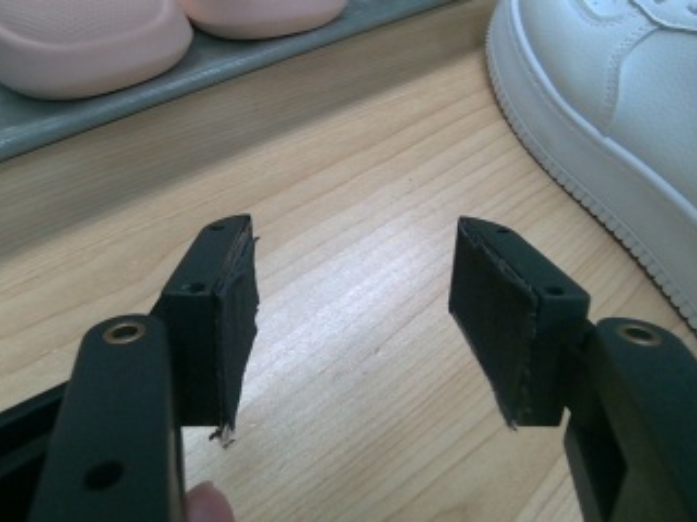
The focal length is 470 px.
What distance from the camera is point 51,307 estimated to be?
0.499 ft

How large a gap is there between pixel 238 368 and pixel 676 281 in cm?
19.4

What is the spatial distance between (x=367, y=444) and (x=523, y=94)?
0.186m

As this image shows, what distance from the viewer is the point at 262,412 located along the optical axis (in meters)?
0.149

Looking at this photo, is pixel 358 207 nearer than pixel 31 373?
No

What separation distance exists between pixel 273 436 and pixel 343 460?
2.3cm

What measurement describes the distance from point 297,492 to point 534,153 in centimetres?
19.0

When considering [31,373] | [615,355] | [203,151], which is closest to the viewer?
[615,355]

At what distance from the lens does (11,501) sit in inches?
2.38

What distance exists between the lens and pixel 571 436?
78 millimetres

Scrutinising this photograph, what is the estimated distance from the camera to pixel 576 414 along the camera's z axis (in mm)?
80

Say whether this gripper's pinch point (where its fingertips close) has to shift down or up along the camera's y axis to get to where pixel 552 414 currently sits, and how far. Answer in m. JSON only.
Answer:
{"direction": "down", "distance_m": 0.032}

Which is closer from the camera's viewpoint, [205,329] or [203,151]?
[205,329]

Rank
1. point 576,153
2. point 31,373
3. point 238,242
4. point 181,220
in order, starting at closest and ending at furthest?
point 238,242, point 31,373, point 181,220, point 576,153

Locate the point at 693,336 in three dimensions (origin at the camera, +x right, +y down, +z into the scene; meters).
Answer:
(0.142, 0.031, 0.201)

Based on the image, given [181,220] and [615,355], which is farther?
[181,220]

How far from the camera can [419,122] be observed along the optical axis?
0.777 ft

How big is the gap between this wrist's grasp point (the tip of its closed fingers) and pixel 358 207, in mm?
95

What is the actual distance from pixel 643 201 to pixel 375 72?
14.1cm

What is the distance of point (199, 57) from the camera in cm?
21.8

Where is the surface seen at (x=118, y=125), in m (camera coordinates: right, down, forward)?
(-0.099, -0.059, 0.199)

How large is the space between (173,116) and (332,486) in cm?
16.5

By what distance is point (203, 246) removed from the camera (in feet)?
0.308

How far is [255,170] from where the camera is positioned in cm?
20.0

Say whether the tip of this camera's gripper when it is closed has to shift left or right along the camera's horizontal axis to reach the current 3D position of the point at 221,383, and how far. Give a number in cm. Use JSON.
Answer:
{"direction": "left", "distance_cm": 2.2}

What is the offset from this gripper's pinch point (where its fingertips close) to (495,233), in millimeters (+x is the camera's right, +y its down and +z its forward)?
(32, -1, -5)

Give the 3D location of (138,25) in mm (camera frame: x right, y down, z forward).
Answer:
(-86, -97, 188)
